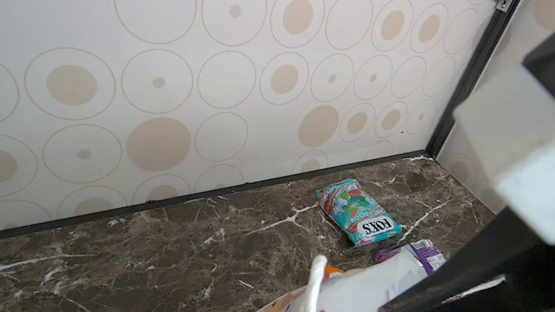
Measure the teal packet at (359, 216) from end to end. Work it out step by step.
Actual span: about 14.2 cm
Edge pixels: (331, 184), (381, 241)
Span in pixels = sqrt((381 - 331)^2 + (241 - 184)^2) = 76 px
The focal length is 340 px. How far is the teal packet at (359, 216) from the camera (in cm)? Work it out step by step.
Distance = focal length * actual span / span in pixels = 340 * 14.2 / 76 = 63.5 cm
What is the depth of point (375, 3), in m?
0.64
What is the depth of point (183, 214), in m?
0.60
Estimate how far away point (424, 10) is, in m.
0.71
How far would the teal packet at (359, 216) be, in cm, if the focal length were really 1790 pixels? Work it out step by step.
Distance = focal length * actual span / span in pixels = 1790 * 14.2 / 76 = 334.4 cm
